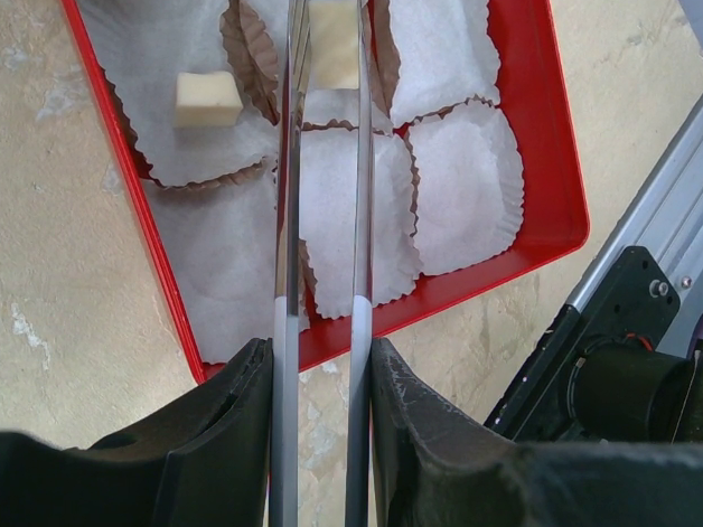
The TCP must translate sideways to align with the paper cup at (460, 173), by 70 mm to the right.
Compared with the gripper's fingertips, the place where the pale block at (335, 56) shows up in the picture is higher.
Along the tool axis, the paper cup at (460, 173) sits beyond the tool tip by 138 mm.
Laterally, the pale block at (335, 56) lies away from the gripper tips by 3 mm to the right.
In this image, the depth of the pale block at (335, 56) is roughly 162 mm.
